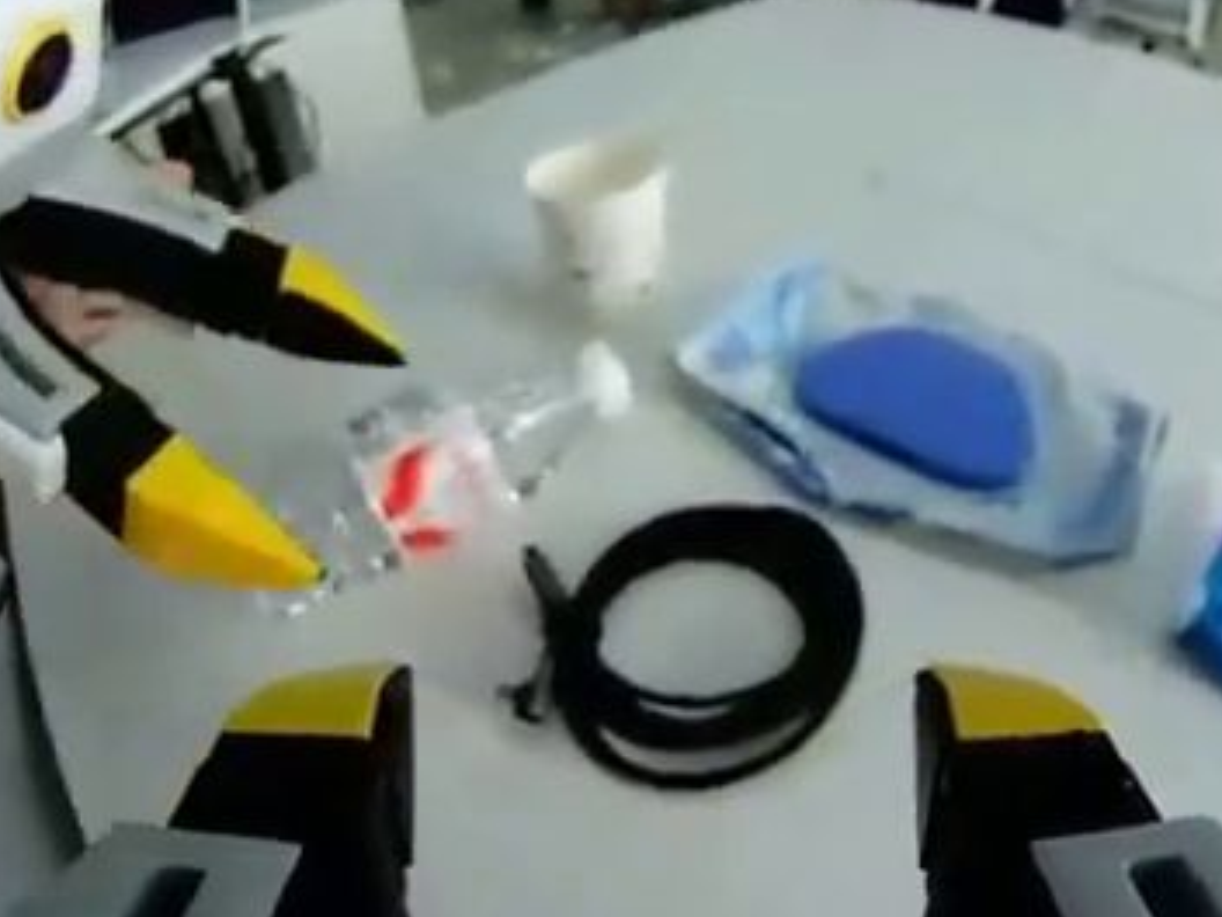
which is deeper the blue disc or the paper cup
Use a full sentence.

Ranking the blue disc and the paper cup by depth, the farther comes out as the paper cup.

What is the distance between the camera and the bottle? Use a full sentence.

The range from the camera to the bottle is 25.4 centimetres.

Estimate the paper cup's real width, not how big it looks in the image. Use a full sentence.

To grasp the paper cup, the gripper must open about 6.1 centimetres.

